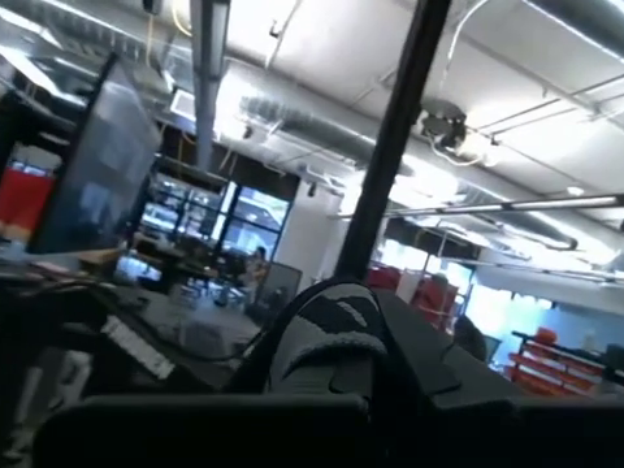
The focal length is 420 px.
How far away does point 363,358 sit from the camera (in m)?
0.07

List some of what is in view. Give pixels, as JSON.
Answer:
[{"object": "white-marked band", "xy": [334, 341]}]

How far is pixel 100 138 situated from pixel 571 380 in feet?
11.94

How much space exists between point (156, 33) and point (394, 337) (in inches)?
180.09

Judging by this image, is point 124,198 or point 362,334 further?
point 124,198

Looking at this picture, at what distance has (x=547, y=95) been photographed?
3.18m

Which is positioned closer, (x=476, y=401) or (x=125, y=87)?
(x=476, y=401)

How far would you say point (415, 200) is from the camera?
202.16 inches

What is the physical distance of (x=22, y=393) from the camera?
50.5 centimetres

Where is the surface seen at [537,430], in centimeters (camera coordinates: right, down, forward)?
(2.0, 1.7, 3.5)

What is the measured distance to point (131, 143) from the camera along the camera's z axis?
3.757 ft

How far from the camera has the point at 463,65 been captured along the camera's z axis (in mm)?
3253

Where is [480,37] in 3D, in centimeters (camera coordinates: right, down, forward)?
(118.8, -138.9, 289.6)

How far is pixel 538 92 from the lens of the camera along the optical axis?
126.43 inches

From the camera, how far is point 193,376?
0.49m

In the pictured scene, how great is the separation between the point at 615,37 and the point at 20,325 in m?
2.54

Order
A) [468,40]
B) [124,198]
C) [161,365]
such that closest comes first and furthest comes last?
[161,365]
[124,198]
[468,40]

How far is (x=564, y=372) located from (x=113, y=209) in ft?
11.57
